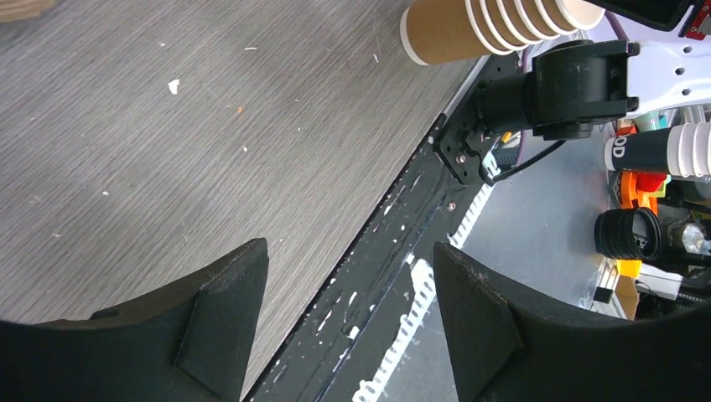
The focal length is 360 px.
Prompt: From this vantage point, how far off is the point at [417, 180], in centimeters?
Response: 38.6 cm.

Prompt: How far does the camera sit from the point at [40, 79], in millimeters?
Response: 203 mm.

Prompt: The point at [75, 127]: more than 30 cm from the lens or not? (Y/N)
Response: N.

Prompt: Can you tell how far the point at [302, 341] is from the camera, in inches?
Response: 12.2 in.

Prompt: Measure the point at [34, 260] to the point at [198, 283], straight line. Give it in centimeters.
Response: 18.2 cm.

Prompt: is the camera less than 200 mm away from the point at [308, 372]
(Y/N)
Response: N.

